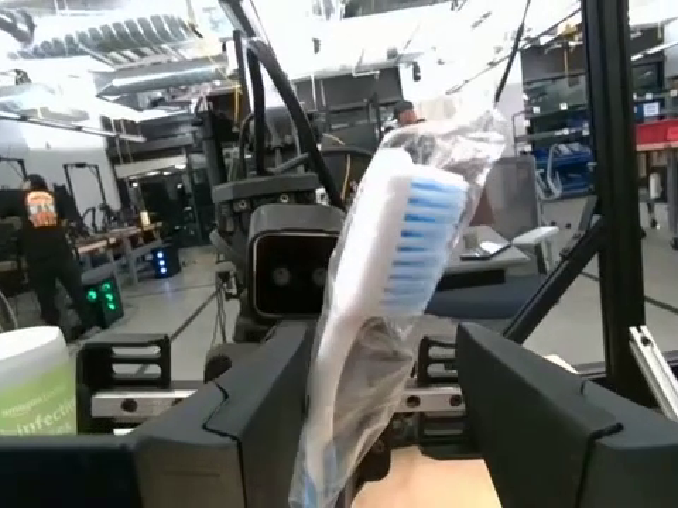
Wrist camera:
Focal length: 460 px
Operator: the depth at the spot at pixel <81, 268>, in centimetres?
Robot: about 428.2 centimetres
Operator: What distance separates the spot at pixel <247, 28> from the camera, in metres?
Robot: about 2.978 metres
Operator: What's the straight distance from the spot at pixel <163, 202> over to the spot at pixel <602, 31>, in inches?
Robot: about 215.6 inches
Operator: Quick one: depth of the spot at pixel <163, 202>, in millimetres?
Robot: about 5406 millimetres
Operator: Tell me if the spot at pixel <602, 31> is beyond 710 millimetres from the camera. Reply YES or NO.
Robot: NO
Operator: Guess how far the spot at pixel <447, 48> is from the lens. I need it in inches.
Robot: about 194.2 inches
